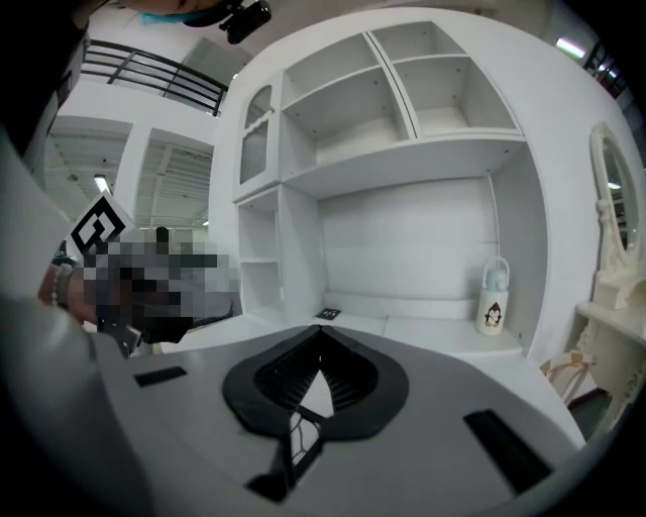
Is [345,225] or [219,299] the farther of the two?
[345,225]

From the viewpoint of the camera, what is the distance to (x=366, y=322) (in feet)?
1.710

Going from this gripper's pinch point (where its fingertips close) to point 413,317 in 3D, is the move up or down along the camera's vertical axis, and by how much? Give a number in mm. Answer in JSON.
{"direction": "down", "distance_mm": 176}

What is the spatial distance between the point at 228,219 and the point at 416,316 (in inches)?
54.40

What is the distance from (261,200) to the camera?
1.871 feet

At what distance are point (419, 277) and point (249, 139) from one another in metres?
0.888

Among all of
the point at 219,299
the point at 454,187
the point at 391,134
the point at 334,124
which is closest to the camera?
the point at 219,299

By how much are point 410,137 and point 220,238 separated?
4.850ft

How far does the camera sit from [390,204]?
21.16 inches

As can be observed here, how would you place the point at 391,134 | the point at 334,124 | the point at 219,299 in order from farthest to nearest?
1. the point at 334,124
2. the point at 391,134
3. the point at 219,299

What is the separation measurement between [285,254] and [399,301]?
1.446 ft

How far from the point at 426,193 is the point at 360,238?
304 millimetres

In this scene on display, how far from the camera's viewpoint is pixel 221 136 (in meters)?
1.250

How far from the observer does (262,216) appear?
2.367 feet

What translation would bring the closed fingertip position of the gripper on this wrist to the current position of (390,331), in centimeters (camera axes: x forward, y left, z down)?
(31.7, -21.7, 18.8)

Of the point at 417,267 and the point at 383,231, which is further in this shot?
the point at 383,231

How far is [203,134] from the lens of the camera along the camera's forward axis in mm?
1212

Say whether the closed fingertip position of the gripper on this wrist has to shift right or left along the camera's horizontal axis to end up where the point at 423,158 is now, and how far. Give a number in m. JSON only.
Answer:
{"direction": "right", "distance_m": 0.272}

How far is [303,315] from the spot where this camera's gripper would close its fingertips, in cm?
47.7

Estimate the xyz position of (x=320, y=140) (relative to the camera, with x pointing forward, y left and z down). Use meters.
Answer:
(0.643, 0.011, -0.556)

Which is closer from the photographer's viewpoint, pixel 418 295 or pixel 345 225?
pixel 418 295

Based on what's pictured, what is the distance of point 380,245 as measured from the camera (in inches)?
22.39

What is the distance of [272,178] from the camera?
461mm

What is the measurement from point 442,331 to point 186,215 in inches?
209.38

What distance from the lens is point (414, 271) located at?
0.507m

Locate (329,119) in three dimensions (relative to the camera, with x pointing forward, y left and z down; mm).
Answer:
(516, -28, -567)

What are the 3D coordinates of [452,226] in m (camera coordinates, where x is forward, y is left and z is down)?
(0.432, -0.452, -0.097)
